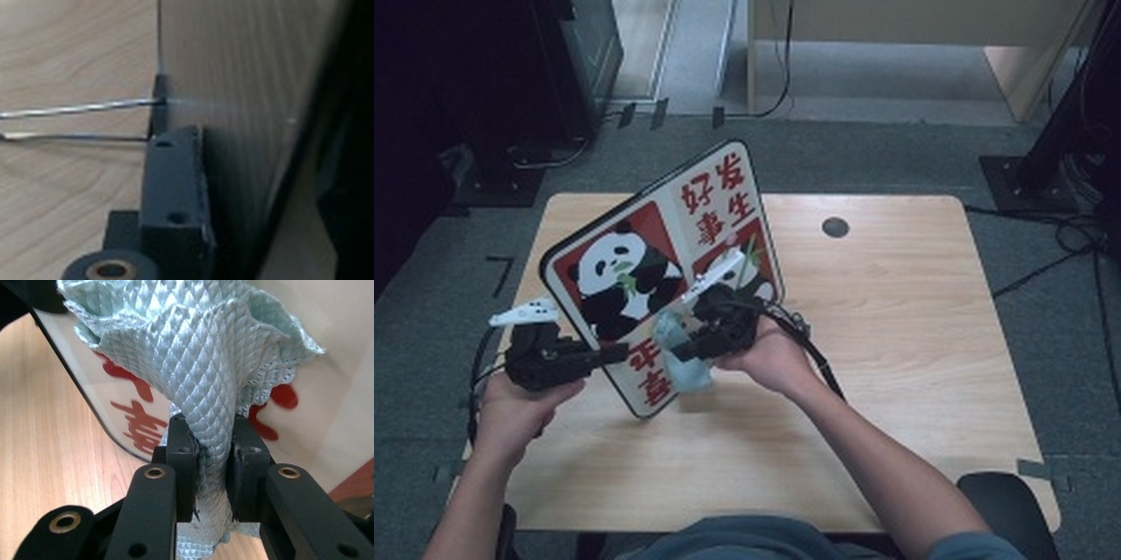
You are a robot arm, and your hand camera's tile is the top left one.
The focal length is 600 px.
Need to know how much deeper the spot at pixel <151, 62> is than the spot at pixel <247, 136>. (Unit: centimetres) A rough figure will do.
24
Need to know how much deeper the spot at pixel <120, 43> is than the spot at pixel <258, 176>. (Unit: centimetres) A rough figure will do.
25
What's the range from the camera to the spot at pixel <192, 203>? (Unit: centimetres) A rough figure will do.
9
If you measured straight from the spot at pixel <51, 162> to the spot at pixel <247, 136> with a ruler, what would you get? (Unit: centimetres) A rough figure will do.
19
